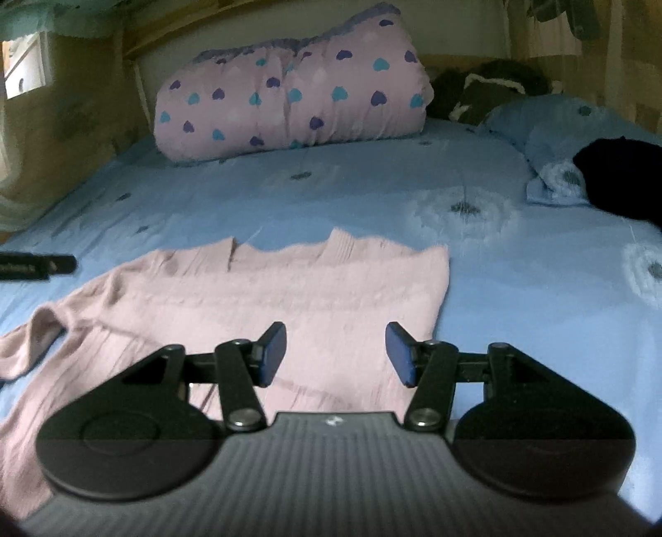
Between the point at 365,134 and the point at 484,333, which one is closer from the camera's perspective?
the point at 484,333

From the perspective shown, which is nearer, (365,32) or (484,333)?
(484,333)

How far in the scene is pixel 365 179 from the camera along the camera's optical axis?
1.951ft

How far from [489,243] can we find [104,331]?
50.0cm

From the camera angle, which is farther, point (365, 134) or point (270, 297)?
point (365, 134)

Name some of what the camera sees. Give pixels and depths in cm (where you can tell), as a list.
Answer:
- black garment [625, 182]
- blue pillow [555, 128]: 54.8 cm
- blue bed sheet [372, 198]: 49.2 cm
- small pink knit sweater [265, 306]: 29.4 cm

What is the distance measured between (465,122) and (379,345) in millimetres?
981

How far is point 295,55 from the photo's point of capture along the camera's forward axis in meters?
0.78

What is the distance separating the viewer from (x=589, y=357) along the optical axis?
18.5 centimetres

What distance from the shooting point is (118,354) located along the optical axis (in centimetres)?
26.6

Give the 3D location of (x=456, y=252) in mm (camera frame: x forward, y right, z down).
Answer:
(345, 143, -7)

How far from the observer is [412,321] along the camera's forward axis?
0.25 meters

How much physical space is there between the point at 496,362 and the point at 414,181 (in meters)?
0.51

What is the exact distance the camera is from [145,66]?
48.36 inches

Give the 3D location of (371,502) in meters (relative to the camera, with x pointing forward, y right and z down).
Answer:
(0.035, 0.005, 0.037)

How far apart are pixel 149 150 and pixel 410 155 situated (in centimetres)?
138.3

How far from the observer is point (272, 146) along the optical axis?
2.838ft

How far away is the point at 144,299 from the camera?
0.32 m
